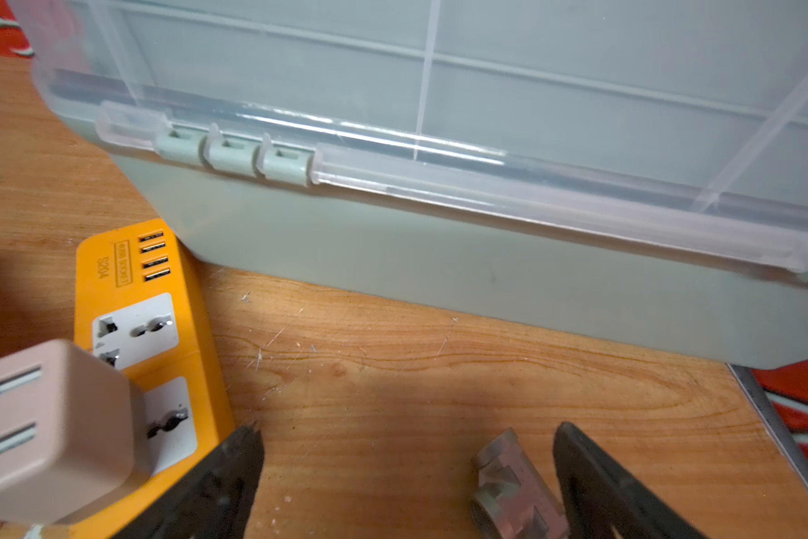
How much reach is still needed along the approach axis to get level with the yellow socket strip seen at 134,292? Report lengths in m. about 0.078 m
Need the vertical delta between the gripper's pointing axis and the beige plug seen at 48,425 in end-effector coordinates. Report lengths in m. 0.013 m up
What lateral and vertical jog brings the TCP onto the line toward the yellow socket strip seen at 134,292? Report lengths in m. 0.147 m left, 0.003 m up
In this wrist-cam shot, is the beige plug seen at 48,425 on the left or the right side of the fingers? left
